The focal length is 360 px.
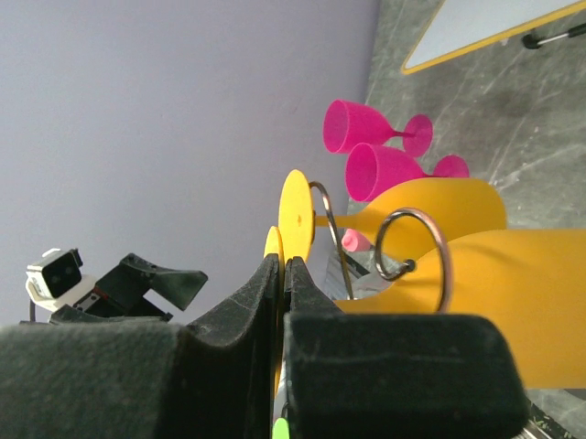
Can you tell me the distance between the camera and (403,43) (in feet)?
2.183

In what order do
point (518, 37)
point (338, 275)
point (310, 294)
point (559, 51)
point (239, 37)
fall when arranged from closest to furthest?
1. point (310, 294)
2. point (559, 51)
3. point (518, 37)
4. point (239, 37)
5. point (338, 275)

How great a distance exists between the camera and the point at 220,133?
0.726 metres

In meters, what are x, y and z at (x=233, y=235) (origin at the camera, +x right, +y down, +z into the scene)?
(-0.148, 0.041, 0.801)

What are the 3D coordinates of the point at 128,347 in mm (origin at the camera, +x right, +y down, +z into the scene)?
(-16, 12, 34)

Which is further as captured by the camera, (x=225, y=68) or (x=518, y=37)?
(x=225, y=68)

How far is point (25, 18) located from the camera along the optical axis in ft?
1.844

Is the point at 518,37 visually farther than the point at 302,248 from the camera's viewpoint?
Yes

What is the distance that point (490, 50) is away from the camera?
49.7 centimetres

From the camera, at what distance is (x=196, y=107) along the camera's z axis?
2.281 feet

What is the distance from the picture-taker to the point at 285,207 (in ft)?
0.970

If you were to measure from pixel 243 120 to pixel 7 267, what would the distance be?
0.518m

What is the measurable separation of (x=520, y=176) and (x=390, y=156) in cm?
16.6

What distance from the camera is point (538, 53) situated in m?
0.434

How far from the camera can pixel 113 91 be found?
0.635 metres

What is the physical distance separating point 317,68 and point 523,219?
50.7cm

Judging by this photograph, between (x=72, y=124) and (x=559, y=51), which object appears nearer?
(x=559, y=51)

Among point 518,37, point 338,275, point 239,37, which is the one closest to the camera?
point 518,37

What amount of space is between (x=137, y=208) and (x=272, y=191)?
0.279 metres

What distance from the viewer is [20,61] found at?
0.575 metres

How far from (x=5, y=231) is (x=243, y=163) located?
0.448m

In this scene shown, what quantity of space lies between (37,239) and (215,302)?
0.372 m

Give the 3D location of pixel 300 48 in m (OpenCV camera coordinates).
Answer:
(0.002, -0.346, 0.734)
